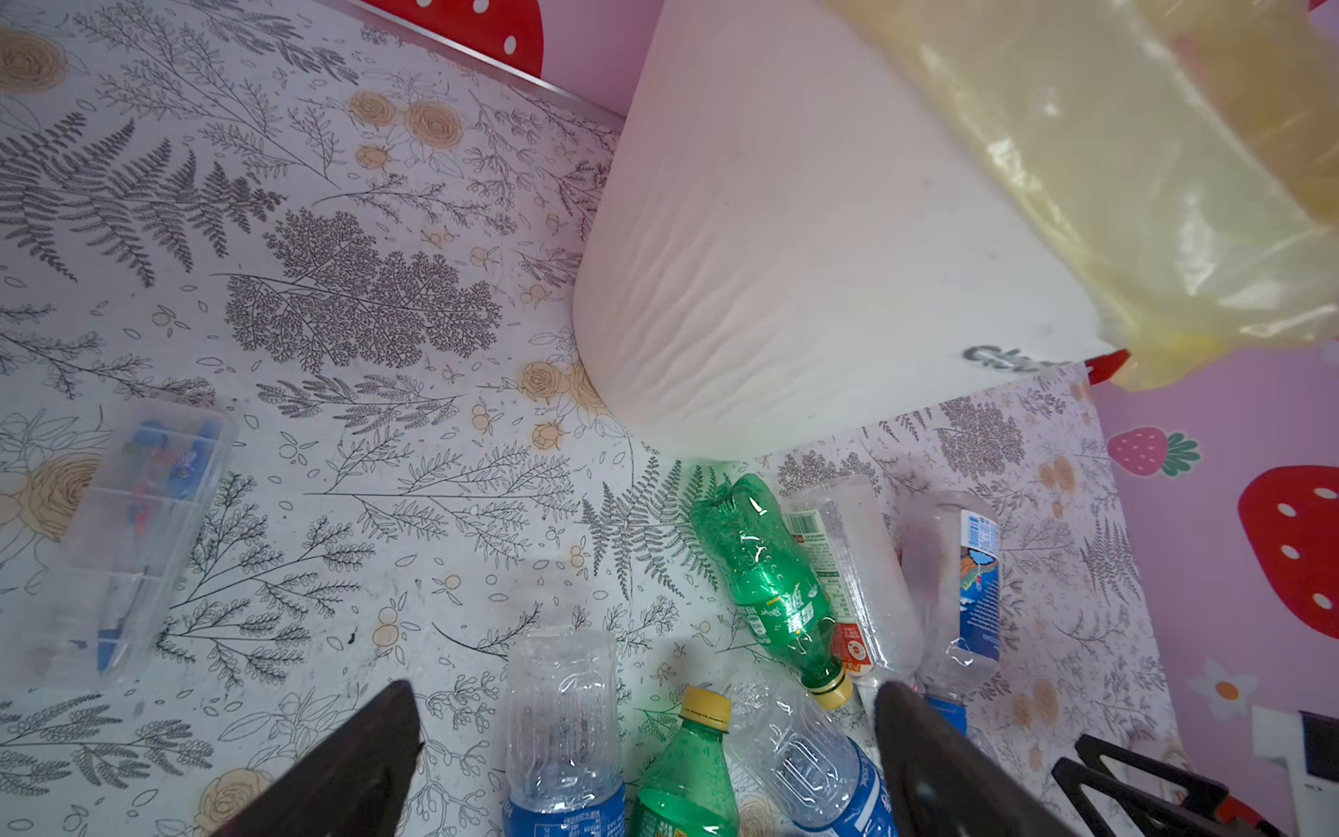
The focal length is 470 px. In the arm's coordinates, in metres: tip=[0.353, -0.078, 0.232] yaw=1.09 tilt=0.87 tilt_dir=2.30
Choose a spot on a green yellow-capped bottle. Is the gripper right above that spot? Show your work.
Green yellow-capped bottle: pixel (778, 594)
Going straight down, the gripper lands at: (509, 649)
Gap right in the image ≈ 0.167 m
Gap up in the image ≈ 0.026 m
Image right, in the arm's axes = (cos(yaw), sin(yaw)) = (cos(1.09), sin(1.09)) = (0.462, 0.887)
Image up, in the arm's axes = (-sin(yaw), cos(yaw)) = (-0.887, 0.462)
Move = gap right × image right + gap up × image up = 0.167 × (0.462, 0.887) + 0.026 × (-0.887, 0.462) = (0.054, 0.160) m
Target = tip + move = (0.353, -0.078) + (0.054, 0.160) = (0.407, 0.082) m
Distance to move = √(0.054² + 0.160²) = 0.169 m
Lined up (within 0.02 m)? 0.169 ≥ 0.02, so no
